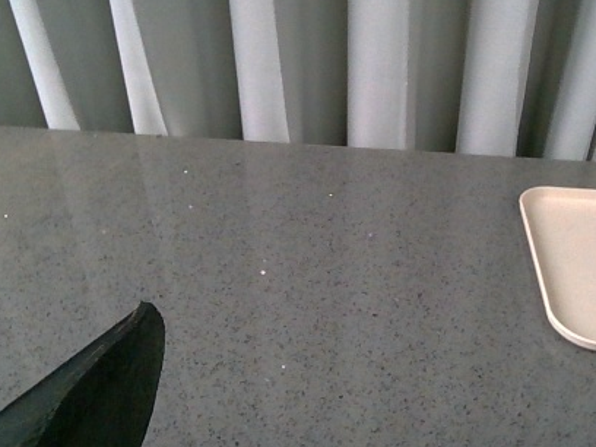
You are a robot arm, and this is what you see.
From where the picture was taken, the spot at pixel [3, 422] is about 7.3 cm away.
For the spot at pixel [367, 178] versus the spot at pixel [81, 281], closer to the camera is the spot at pixel [81, 281].
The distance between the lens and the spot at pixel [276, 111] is 69.4 cm.
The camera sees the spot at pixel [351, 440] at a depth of 35.9 cm.
